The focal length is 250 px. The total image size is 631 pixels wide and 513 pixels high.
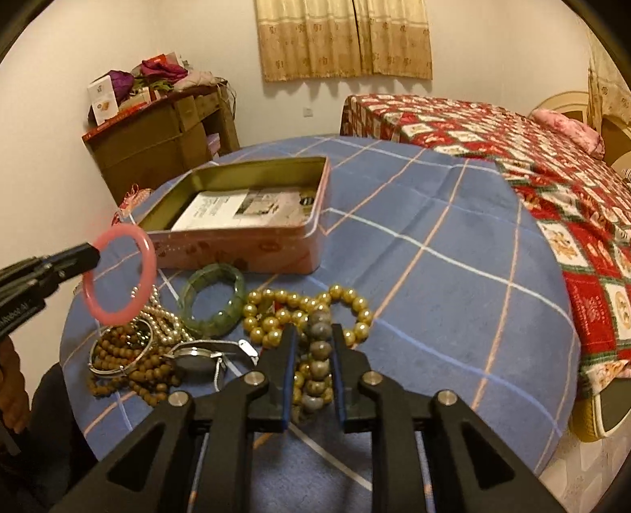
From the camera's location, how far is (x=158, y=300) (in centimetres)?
19.2

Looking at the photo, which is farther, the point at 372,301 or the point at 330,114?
the point at 330,114

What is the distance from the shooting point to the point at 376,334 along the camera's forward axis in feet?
0.515

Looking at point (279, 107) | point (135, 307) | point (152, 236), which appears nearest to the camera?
point (135, 307)

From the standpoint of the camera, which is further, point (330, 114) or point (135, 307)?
point (330, 114)

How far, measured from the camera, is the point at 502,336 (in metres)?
0.132

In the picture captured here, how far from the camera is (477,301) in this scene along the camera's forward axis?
0.160 m

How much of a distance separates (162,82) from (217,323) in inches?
63.04

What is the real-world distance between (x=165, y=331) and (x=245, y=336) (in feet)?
0.230

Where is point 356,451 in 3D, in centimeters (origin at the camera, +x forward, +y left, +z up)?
(9.8, -2.3, -10.1)

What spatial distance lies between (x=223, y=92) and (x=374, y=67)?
1.258 m

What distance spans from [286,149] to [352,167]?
0.476ft

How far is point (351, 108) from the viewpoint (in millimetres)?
1139

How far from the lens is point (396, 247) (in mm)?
218

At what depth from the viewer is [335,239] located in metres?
0.237

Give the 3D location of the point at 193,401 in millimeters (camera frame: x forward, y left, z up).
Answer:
(62, 39, -46)

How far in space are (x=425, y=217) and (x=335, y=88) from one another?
7.047 ft

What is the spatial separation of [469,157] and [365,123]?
2.189 ft

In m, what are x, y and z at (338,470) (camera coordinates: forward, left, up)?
(0.090, -0.013, -0.108)

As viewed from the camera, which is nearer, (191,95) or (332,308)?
(332,308)

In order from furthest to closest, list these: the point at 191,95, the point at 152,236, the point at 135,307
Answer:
the point at 191,95 > the point at 152,236 > the point at 135,307

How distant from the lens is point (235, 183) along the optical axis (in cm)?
32.3

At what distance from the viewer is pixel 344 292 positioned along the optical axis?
0.179 metres
